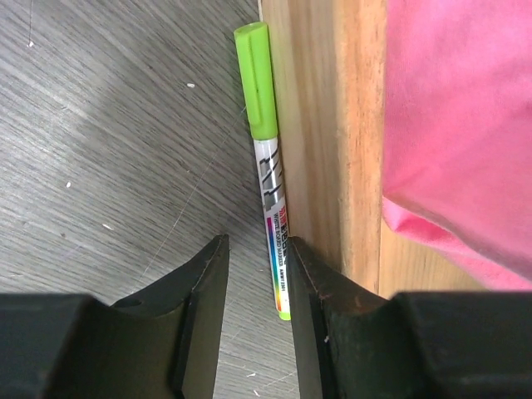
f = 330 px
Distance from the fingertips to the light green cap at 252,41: 3 inches.
